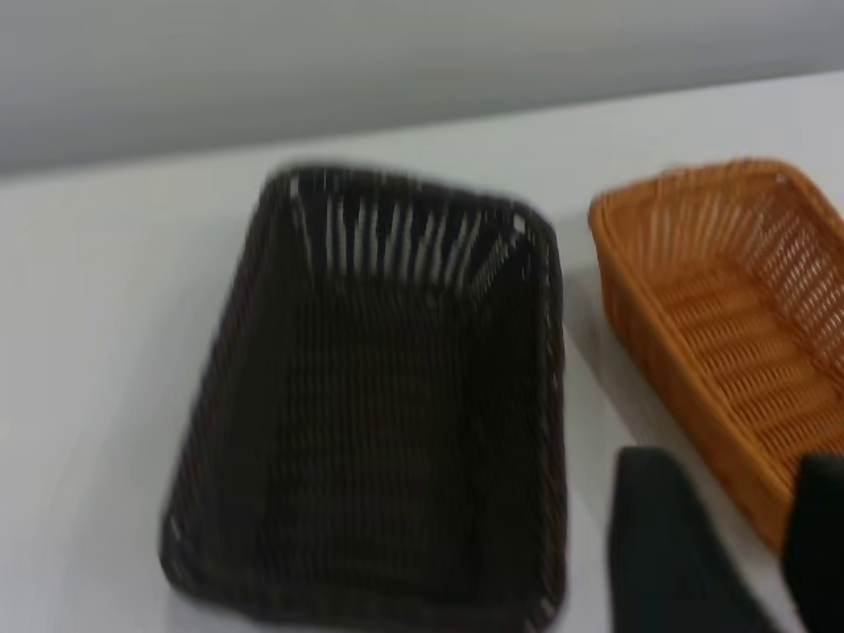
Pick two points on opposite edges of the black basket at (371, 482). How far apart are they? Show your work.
Actual size ~ 20.6 cm
Edge pixels: (200, 388), (561, 411)
Size in pixels = sqrt((561 - 200)**2 + (411 - 388)**2) = 362 px
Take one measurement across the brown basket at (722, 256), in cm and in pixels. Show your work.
Actual size ~ 29.3 cm
Edge pixels: (707, 167), (772, 544)
Size in pixels = sqrt((772 - 707)**2 + (544 - 167)**2) = 383 px
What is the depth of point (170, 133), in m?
0.752
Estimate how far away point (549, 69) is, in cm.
83.9
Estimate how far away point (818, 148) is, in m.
0.824
